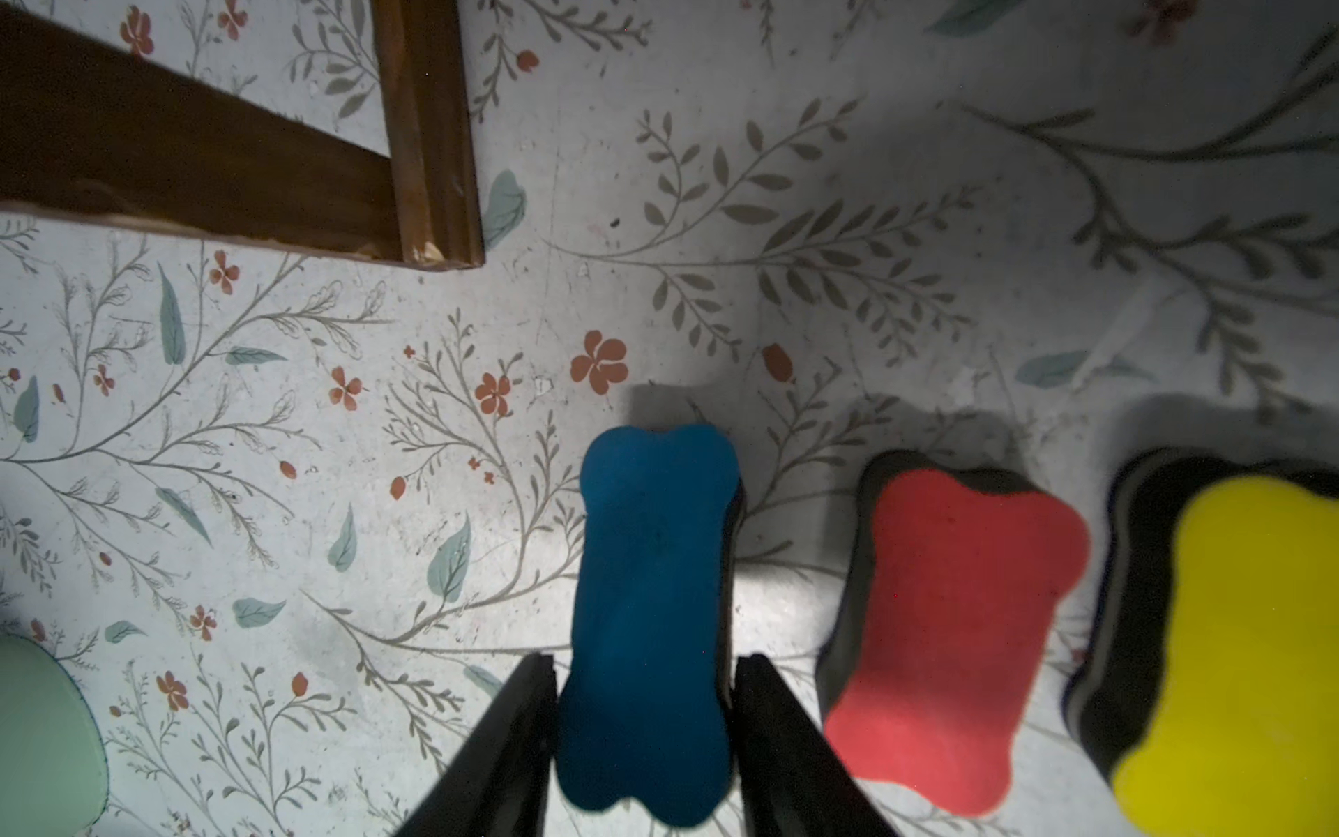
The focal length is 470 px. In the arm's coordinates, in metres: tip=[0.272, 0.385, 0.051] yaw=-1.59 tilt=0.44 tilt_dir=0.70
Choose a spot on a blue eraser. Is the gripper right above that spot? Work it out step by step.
Blue eraser: at (644, 739)
Where the gripper would land: (651, 679)
Error right in the image ≈ 0.002 m
Error up in the image ≈ -0.003 m
Image right, in the arm's axes = (cos(yaw), sin(yaw)) = (cos(-1.59), sin(-1.59)) = (-0.019, -1.000)
Image up, in the arm's axes = (-sin(yaw), cos(yaw)) = (1.000, -0.019)
Move = error right × image right + error up × image up = 0.002 × (-0.019, -1.000) + (-0.003) × (1.000, -0.019) = (-0.003, -0.002) m
Target = tip + move = (0.272, 0.385) + (-0.003, -0.002) = (0.269, 0.383) m
Distance to move = √((-0.003)² + (-0.002)²) = 0.004 m
Lined up (within 0.02 m)? 0.004 < 0.02, so yes
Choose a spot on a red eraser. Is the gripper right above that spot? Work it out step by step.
Red eraser: at (973, 547)
Where the gripper would land: (651, 679)
Error right in the image ≈ 0.061 m
Error up in the image ≈ 0.025 m
Image right, in the arm's axes = (cos(yaw), sin(yaw)) = (cos(-1.59), sin(-1.59)) = (-0.019, -1.000)
Image up, in the arm's axes = (-sin(yaw), cos(yaw)) = (1.000, -0.019)
Move = error right × image right + error up × image up = 0.061 × (-0.019, -1.000) + 0.025 × (1.000, -0.019) = (0.024, -0.061) m
Target = tip + move = (0.272, 0.385) + (0.024, -0.061) = (0.296, 0.324) m
Distance to move = √(0.024² + (-0.061)²) = 0.066 m
Lined up (within 0.02 m)? 0.066 ≥ 0.02, so no
